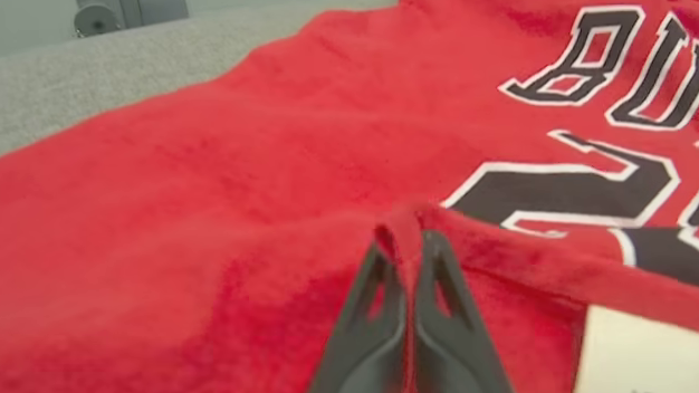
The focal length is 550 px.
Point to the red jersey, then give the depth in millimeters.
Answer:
(69,284), 125 millimeters

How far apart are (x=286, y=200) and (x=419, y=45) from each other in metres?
0.105

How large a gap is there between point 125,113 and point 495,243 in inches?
4.66

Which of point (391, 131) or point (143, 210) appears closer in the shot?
point (143, 210)

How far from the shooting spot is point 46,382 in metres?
0.101

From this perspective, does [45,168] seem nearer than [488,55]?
Yes

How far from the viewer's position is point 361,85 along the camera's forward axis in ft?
0.639

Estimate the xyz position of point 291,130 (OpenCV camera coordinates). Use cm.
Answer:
(-1.7, -2.0, 16.9)

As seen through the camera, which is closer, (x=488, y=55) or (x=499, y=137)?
(x=499, y=137)

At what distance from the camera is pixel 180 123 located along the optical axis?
0.552 ft

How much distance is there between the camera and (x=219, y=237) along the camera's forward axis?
13.0cm

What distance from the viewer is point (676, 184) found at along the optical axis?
0.157m

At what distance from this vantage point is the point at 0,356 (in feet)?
0.341

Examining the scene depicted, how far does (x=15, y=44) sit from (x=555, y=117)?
487mm

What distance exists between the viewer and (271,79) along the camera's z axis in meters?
0.194

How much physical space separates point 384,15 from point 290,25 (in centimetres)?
4.3

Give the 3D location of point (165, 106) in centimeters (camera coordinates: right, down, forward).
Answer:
(-5.6, -2.8, 17.4)

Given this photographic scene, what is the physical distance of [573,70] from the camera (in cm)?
21.4
